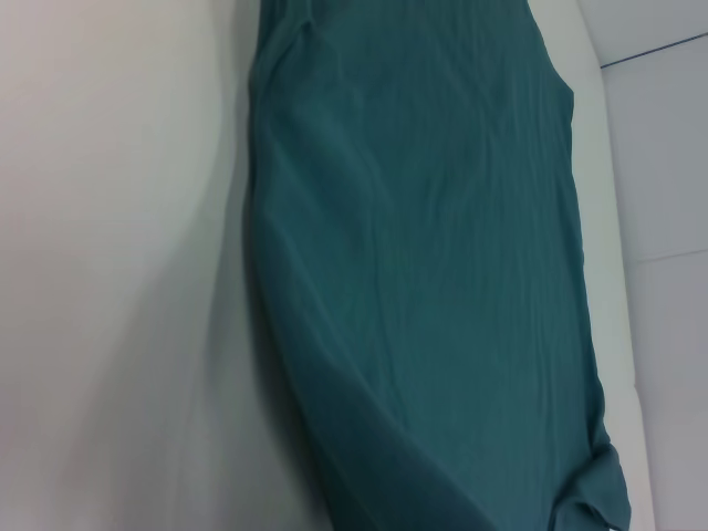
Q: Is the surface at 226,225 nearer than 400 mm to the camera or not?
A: Yes
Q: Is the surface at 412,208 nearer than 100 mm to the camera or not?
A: No
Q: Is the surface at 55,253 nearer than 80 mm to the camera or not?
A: No
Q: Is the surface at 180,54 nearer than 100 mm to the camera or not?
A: No
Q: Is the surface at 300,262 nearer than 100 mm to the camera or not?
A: No
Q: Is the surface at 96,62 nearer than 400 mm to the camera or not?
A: Yes
